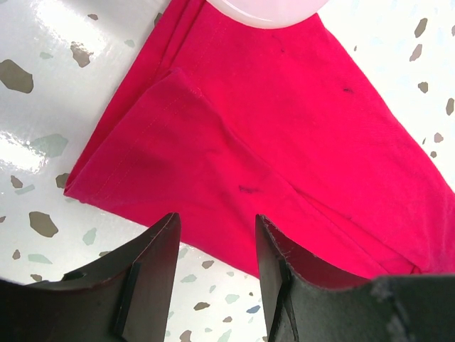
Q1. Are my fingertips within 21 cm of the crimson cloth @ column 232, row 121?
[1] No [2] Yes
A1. [2] Yes

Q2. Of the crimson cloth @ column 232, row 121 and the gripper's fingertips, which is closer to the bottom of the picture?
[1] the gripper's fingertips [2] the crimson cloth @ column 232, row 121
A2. [1] the gripper's fingertips

